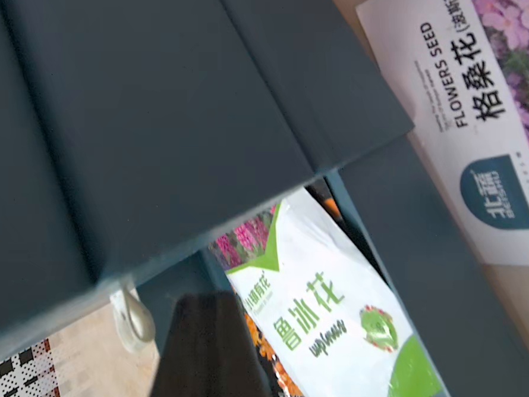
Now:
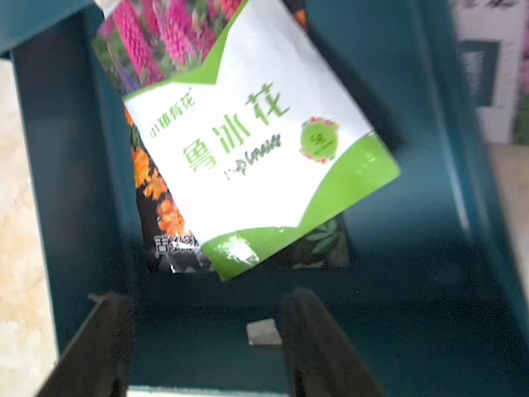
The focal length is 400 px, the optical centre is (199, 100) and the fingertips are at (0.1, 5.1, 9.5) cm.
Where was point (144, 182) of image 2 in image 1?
[258, 343]
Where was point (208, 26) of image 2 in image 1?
[259, 220]
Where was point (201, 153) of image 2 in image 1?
[287, 330]
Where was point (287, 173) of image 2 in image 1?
[361, 358]
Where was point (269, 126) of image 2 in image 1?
[332, 312]
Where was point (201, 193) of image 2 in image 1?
[299, 363]
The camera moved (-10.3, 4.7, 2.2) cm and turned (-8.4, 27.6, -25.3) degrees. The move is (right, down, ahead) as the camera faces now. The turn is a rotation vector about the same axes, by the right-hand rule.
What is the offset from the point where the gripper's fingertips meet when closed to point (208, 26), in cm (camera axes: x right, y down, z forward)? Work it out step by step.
Same point in image 1: (259, 220)
Lens distortion: small
Without the rotation = (259, 220) rotated by (8.4, -27.6, 25.3) degrees = (20, 136)
Shift in x = 20 − 208 = -188 px
Pixels from centre = 20 − 199 = -179 px
Depth = (focal length × move right − pixels from centre × move ahead) ÷ shift = (400 × (-10.3) − (-179) × 2.2) ÷ (-188) = (-4120 − (-393.8)) ÷ (-188) = -3726.2 ÷ (-188) = 19.8 cm
Right of the camera ≈ 0.4 cm
Down from the camera ≈ -3.4 cm
From the fingertips = (right, down, depth) − fingertips = (0.4, -3.4, 19.8) − (0.1, 5.1, 9.5) = (0.3, -8.5, 10.3) cm
Is that point where the fingertips would close? no
